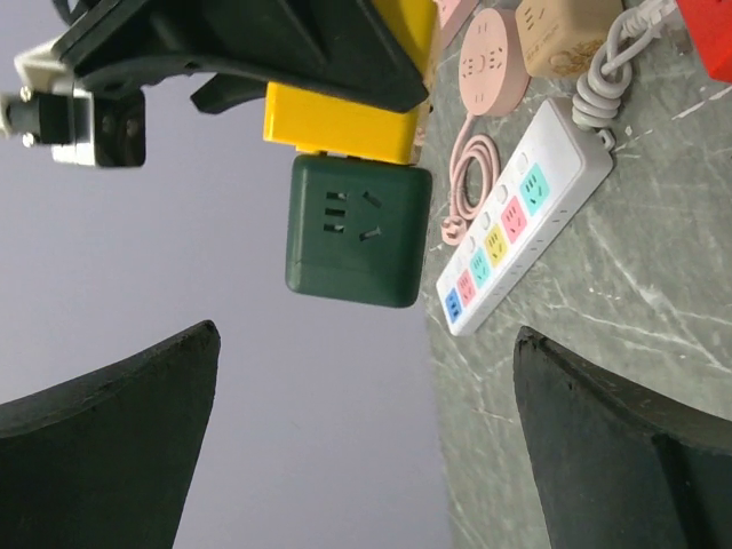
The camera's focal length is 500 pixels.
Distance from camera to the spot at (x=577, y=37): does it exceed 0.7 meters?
nope
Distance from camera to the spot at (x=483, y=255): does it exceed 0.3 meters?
yep
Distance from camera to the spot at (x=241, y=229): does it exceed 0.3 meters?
yep
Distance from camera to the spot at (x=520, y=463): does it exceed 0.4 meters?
yep
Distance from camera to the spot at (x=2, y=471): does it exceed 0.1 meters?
nope
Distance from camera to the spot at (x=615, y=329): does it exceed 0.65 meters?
nope
